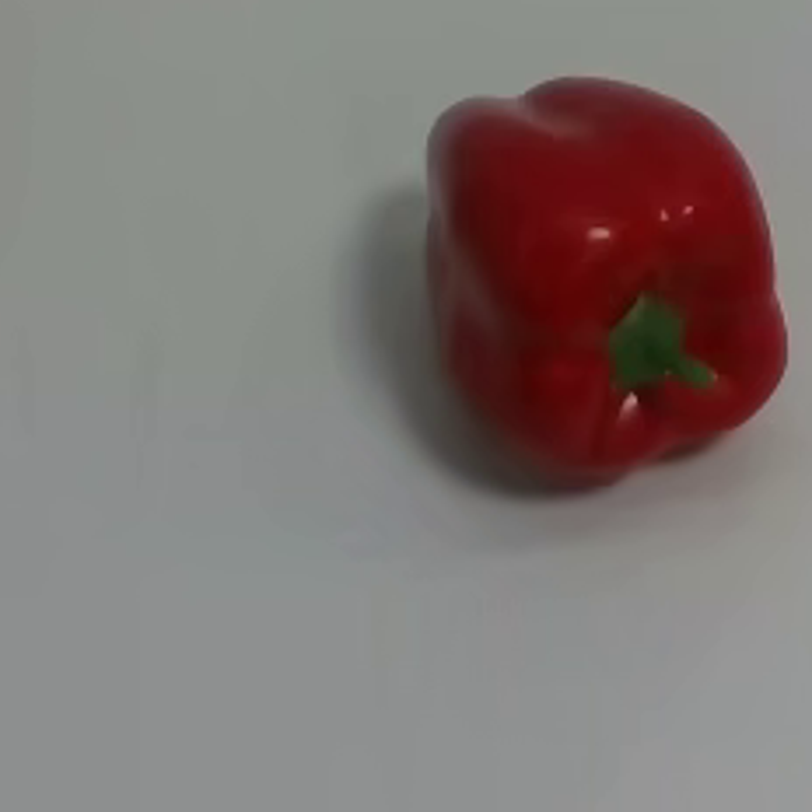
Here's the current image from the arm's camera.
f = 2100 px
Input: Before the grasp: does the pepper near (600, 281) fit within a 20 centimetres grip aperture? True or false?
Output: True
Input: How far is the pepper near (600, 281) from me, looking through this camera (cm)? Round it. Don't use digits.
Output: Forty-two centimetres
